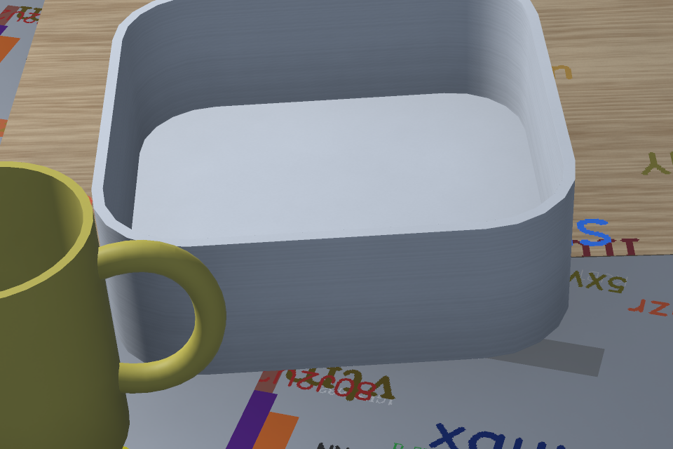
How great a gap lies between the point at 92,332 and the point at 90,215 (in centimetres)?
3.6

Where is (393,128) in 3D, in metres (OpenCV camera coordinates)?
(0.023, -0.039, 0.666)

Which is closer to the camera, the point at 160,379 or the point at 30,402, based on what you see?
the point at 30,402

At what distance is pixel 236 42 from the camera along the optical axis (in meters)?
0.666

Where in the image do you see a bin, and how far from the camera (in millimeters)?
[334, 158], 652 millimeters

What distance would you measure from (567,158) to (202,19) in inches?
7.09

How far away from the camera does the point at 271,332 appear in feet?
1.806

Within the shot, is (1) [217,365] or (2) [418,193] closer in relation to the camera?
(1) [217,365]

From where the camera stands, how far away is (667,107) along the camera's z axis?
2.211 ft

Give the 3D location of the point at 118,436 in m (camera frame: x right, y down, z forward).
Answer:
(-0.071, 0.069, 0.532)

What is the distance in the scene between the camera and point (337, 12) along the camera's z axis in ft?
2.162

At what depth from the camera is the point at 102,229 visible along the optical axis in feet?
1.782

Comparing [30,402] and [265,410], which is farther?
[265,410]

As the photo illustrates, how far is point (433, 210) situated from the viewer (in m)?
0.623

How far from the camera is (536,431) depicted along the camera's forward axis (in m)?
0.533

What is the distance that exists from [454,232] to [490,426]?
6.6 centimetres

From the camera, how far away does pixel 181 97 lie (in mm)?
678

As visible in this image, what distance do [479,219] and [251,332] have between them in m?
0.113
